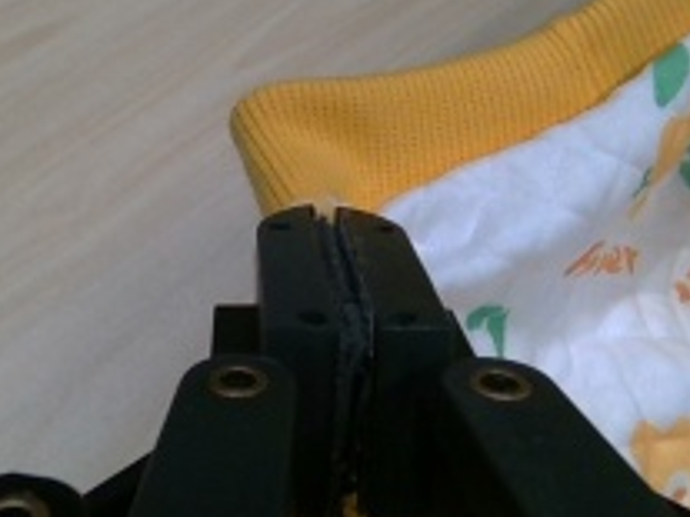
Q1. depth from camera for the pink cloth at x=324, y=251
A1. not found

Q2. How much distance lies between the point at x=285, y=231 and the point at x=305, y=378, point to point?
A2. 0.9 inches

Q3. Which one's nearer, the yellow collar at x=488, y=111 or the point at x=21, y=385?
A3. the yellow collar at x=488, y=111

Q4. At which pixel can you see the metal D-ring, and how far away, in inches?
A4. metal D-ring not visible

